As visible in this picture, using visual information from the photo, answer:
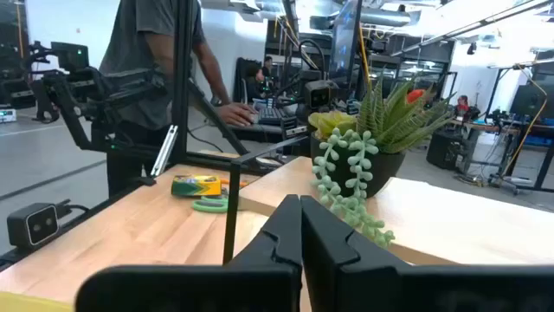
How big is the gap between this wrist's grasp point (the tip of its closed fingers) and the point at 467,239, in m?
0.213

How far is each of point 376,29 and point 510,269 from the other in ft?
20.191

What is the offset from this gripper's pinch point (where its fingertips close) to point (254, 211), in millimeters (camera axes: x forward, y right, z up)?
(161, -30, -31)

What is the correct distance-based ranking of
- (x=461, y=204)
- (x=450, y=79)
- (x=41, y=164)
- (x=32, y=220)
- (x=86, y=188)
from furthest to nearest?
(x=450, y=79) > (x=41, y=164) > (x=86, y=188) > (x=32, y=220) > (x=461, y=204)

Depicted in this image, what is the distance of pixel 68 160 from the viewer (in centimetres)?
310.2

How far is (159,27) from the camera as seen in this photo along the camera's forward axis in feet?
2.673

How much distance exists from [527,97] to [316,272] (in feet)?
18.588

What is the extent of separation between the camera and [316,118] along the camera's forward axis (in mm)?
320

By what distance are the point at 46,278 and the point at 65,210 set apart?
0.434 feet

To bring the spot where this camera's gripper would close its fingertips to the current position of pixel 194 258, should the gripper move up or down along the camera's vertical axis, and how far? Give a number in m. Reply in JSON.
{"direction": "down", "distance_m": 0.126}

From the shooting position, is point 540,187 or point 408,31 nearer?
point 540,187

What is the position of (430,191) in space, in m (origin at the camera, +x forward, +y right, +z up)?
(0.362, 0.201, -0.042)

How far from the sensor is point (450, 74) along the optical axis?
201.34 inches

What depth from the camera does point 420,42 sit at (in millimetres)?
5197

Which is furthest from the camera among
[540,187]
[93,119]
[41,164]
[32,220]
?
[540,187]

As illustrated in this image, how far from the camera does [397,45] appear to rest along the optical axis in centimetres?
531.6

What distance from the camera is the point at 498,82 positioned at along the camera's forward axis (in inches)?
190.05

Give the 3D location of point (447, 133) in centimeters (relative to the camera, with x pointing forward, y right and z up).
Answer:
(527.6, 324.7, 47.6)

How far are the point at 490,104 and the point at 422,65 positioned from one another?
53.11 inches

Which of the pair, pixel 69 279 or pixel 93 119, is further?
pixel 93 119

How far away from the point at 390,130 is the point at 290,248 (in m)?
0.227

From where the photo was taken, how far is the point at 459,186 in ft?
14.190

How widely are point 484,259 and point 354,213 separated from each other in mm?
100

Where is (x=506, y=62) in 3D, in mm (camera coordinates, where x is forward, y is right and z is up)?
(4845, 4028, 1672)

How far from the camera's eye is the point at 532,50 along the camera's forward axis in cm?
467.0

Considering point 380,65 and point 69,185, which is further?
point 380,65

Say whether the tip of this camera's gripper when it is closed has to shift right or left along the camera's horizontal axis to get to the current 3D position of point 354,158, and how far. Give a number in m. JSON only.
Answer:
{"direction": "right", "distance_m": 0.062}
